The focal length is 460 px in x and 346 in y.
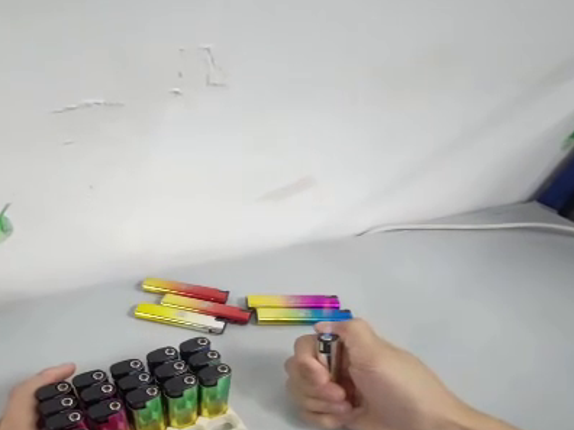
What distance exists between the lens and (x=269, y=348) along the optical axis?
1.249 ft

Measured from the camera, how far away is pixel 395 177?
0.539 m

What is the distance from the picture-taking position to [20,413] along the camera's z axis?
198mm

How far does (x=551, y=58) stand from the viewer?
0.526 meters

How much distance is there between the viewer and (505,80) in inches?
20.48

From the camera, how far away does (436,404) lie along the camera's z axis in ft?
0.836

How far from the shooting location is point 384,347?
275mm

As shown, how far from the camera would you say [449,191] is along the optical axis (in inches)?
23.61

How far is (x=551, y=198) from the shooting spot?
70.0 cm
